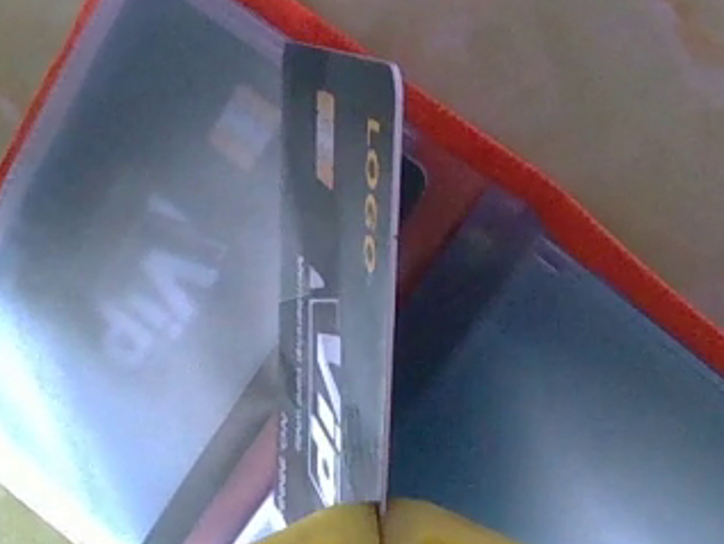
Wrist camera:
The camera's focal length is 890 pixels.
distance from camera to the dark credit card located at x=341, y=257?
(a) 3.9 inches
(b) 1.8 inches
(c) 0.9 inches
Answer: (a) 3.9 inches
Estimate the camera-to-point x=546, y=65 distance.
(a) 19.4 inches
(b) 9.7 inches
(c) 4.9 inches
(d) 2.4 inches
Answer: (c) 4.9 inches
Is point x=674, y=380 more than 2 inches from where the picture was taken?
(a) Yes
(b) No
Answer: (a) Yes
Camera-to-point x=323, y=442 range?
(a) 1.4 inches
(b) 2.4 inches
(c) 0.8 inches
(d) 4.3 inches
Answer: (d) 4.3 inches
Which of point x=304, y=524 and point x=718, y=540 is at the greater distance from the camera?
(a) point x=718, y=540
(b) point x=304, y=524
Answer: (a) point x=718, y=540
